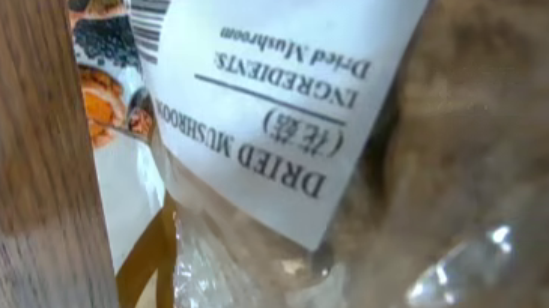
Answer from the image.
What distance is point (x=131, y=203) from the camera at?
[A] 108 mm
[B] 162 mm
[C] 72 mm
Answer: [A] 108 mm
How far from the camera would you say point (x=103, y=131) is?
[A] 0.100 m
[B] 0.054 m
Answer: [A] 0.100 m
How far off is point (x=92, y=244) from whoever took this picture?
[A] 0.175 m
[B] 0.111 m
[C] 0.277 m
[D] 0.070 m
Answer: [B] 0.111 m
